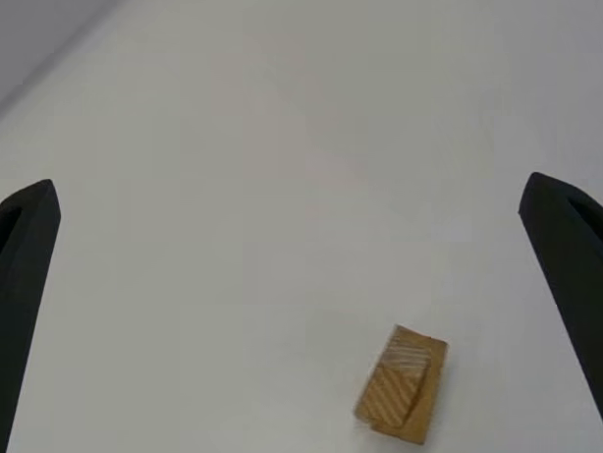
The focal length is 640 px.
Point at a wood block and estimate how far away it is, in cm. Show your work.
Position in the image: (402, 388)
Endpoints: (387, 433), (419, 334)
Span in pixels = √((419 − 387)² + (433 − 334)²) = 104 px
Real span ≈ 6.0 cm
Distance = focal length × real span / span in pixels = 640 × 6.0 / 104 = 36.9 cm
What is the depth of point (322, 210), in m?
0.467
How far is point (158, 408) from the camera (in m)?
0.425
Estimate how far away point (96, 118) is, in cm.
54.3
